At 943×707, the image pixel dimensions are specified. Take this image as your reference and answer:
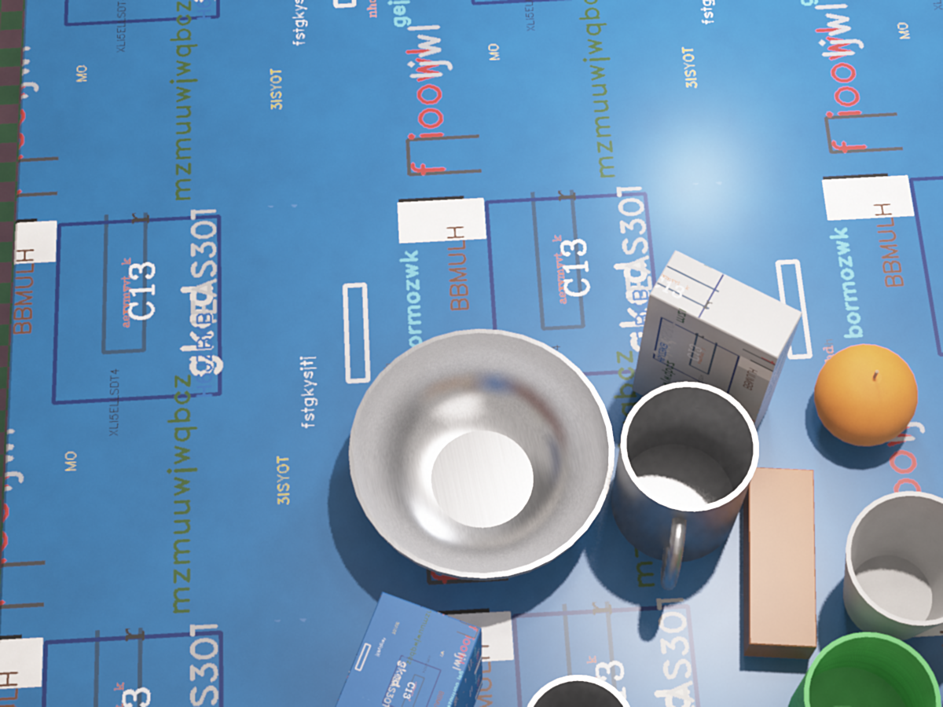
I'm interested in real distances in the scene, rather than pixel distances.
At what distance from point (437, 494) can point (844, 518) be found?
0.955 feet

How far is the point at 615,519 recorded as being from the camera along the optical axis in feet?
4.50

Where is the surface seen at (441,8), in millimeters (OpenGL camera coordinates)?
(-24, 277, -1548)

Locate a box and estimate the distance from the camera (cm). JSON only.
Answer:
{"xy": [713, 335], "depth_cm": 126.4}

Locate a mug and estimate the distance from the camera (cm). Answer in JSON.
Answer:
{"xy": [682, 467], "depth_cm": 138.7}

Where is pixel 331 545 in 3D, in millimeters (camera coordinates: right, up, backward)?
(-100, -137, -1370)

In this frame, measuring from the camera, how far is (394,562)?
1365 millimetres

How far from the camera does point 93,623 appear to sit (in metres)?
1.35

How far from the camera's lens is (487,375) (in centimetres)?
139.5

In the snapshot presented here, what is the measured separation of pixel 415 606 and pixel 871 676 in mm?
341

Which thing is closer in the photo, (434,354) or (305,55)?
(434,354)

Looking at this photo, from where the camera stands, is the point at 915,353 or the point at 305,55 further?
the point at 305,55

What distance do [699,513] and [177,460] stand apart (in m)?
0.39

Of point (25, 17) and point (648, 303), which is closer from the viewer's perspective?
point (648, 303)

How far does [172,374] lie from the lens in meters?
1.42

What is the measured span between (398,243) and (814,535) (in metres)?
0.38

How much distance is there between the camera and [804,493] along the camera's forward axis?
1.35 meters

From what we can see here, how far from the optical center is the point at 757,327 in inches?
49.28

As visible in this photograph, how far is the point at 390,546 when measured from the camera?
1.37m
